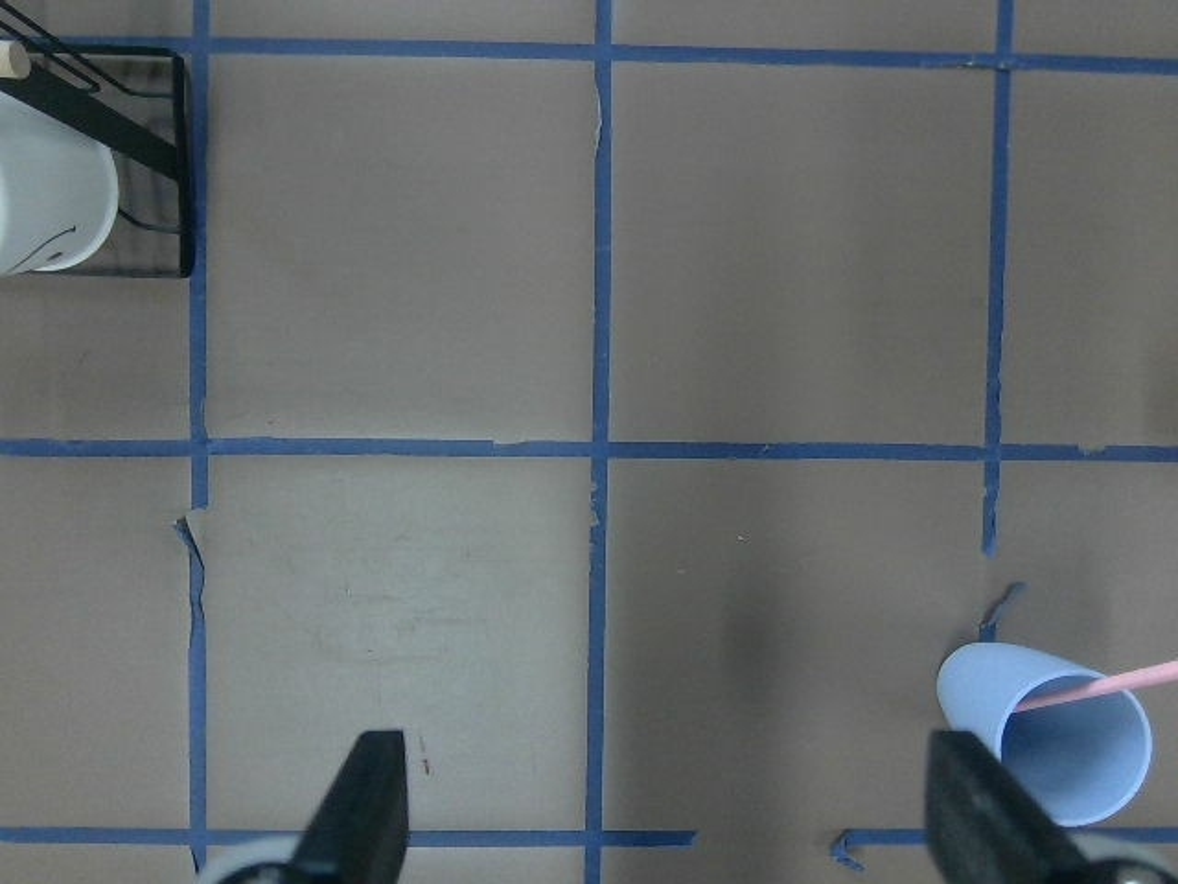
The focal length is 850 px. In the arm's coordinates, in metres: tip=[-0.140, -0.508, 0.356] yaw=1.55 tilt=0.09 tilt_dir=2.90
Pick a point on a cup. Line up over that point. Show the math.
Cup: pixel (1081, 754)
Going straight down, the gripper lands at: (603, 527)
Offset right in the picture ≈ 0.256 m
Offset up in the picture ≈ -0.118 m
Picture right, in the arm's axes = (cos(yaw), sin(yaw)) = (cos(1.55), sin(1.55)) = (0.021, 1.000)
Picture up, in the arm's axes = (-sin(yaw), cos(yaw)) = (-1.000, 0.021)
Move = offset right · picture right + offset up · picture up = 0.256 · (0.021, 1.000) + (-0.118) · (-1.000, 0.021) = (0.123, 0.254) m
New position = tip + move = (-0.140, -0.508) + (0.123, 0.254) = (-0.017, -0.254) m
Distance to move = √(0.123² + 0.254²) = 0.282 m
Lined up before moving (within 0.02 m)? 0.282 ≥ 0.02, so no
